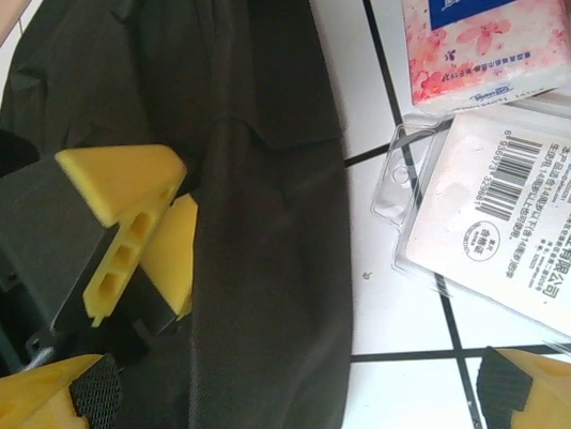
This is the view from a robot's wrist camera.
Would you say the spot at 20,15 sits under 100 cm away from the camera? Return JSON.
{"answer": true}
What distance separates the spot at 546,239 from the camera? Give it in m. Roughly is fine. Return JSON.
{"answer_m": 0.16}
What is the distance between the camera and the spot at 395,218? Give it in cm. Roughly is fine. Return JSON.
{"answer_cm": 20}
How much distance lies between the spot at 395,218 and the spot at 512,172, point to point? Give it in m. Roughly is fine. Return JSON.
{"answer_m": 0.06}
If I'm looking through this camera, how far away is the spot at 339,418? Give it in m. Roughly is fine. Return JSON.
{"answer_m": 0.22}
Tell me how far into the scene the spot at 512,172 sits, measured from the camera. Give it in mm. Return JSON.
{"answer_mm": 164}
